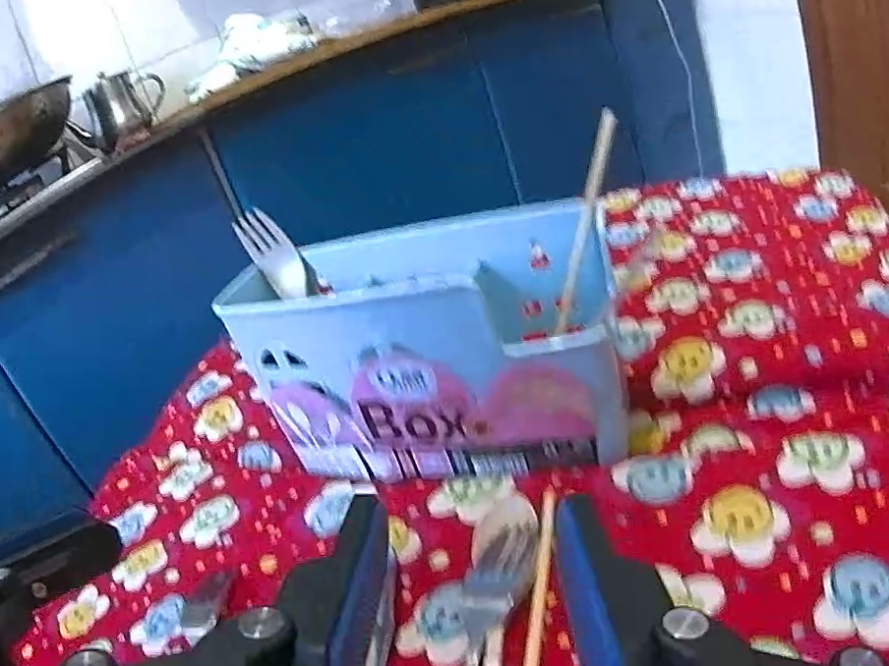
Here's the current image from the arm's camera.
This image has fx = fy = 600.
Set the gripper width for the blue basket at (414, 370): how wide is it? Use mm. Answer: 127 millimeters
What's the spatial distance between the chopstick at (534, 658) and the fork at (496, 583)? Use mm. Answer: 36 millimeters
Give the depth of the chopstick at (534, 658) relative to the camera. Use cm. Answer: 19.6 centimeters
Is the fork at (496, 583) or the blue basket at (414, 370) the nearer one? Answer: The fork
